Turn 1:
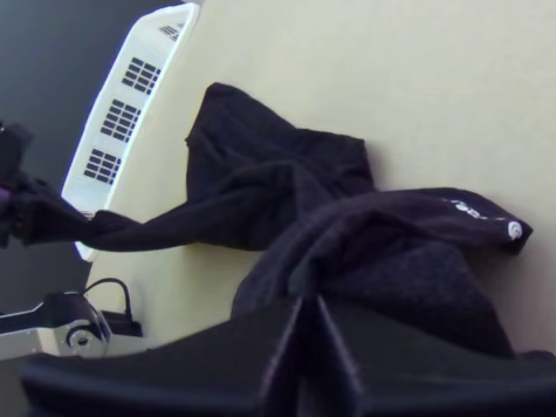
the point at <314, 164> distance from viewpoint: 14.1 in
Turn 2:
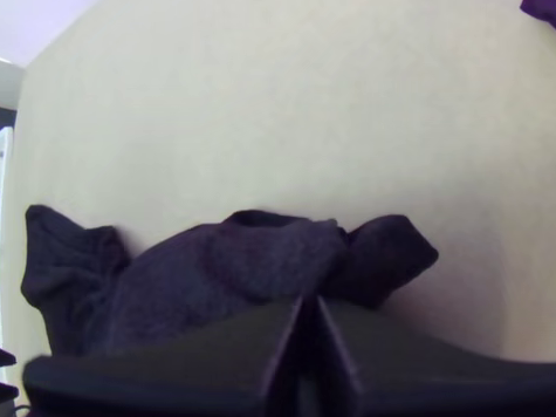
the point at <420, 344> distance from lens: 2.4 in
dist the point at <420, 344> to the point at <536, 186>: 5.7 in
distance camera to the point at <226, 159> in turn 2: 11.1 in
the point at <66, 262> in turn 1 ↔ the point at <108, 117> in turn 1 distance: 29.2 in
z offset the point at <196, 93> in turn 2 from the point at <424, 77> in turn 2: 4.4 in
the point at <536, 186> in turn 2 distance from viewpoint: 6.4 in
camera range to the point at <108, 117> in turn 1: 40.2 in
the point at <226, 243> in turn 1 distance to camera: 15.4 in
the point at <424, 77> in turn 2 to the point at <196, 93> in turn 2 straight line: 7.3 in
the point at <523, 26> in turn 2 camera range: 6.5 in
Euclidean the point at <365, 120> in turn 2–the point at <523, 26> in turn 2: 4.1 in
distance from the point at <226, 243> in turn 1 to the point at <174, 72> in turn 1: 16.9 in
